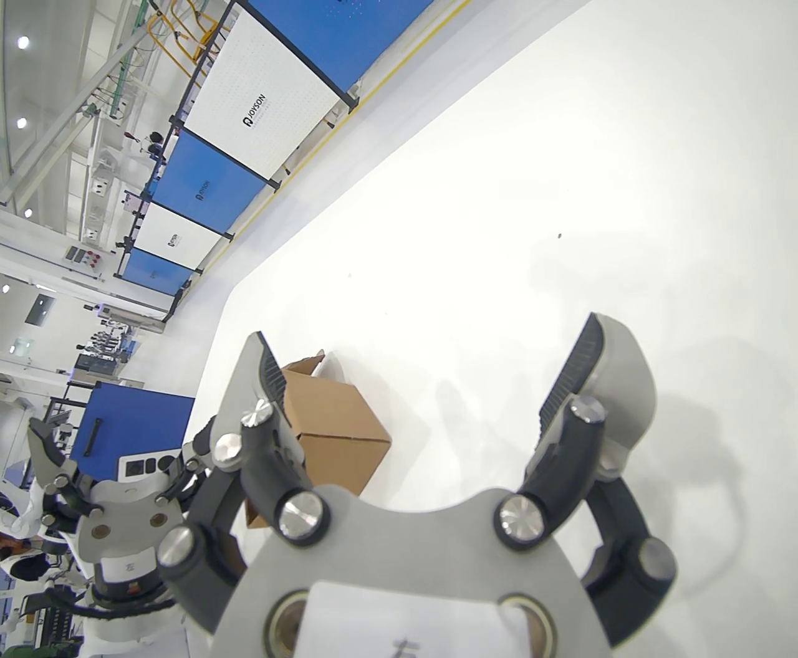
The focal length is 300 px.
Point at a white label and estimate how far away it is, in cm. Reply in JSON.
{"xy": [345, 622], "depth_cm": 4.4}
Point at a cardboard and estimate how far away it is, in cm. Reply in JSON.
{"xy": [341, 437], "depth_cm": 20.5}
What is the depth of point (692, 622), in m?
0.109
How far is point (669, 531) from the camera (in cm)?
12.7
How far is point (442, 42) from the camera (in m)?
2.118
